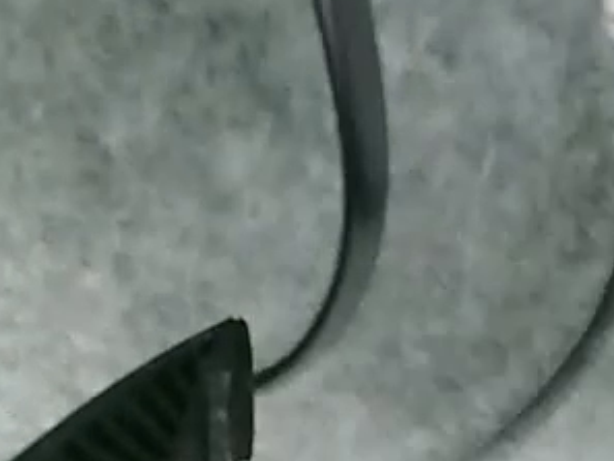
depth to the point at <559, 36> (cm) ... 13
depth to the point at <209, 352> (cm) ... 12
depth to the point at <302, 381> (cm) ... 17
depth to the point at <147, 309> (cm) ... 15
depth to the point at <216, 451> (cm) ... 12
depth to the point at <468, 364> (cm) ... 17
